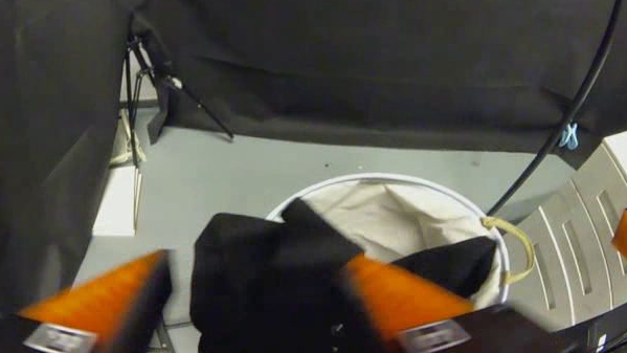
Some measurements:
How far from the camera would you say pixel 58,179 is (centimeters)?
about 67.7cm
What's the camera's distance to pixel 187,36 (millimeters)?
about 747mm
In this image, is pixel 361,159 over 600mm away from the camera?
yes
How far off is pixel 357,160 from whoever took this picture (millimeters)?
about 1031mm
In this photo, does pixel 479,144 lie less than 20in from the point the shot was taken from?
no
